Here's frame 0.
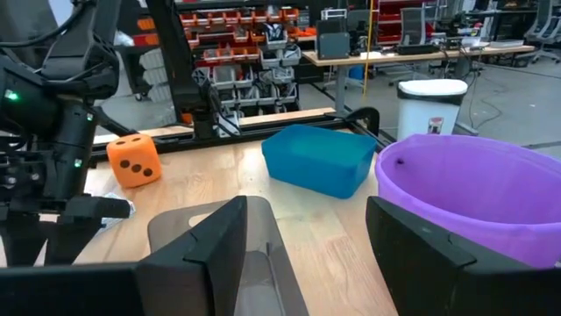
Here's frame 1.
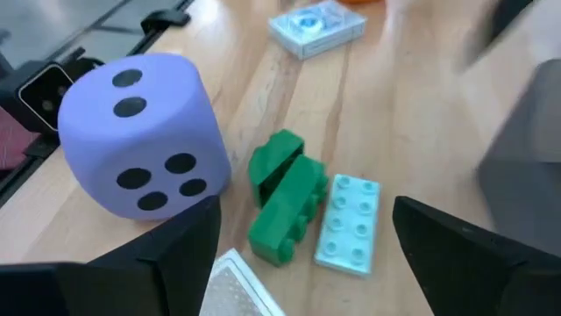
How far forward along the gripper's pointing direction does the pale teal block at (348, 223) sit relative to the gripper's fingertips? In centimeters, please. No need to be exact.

6

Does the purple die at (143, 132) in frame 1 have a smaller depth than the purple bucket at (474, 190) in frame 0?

yes

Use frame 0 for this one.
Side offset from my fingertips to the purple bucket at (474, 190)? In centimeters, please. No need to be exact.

22 to the right

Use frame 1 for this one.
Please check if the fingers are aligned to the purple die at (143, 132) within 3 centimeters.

no

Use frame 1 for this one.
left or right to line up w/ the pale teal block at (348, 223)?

right

